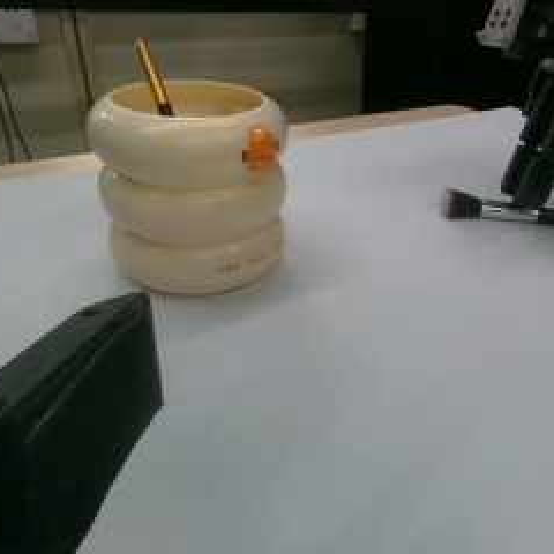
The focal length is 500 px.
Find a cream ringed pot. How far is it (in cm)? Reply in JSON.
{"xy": [190, 185], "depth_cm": 24.4}
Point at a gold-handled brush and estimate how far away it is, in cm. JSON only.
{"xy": [153, 77], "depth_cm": 28.2}
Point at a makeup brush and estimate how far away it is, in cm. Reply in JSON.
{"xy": [534, 213], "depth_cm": 39.3}
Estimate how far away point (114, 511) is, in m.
0.176
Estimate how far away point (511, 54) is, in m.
0.333
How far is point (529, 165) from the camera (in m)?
0.372
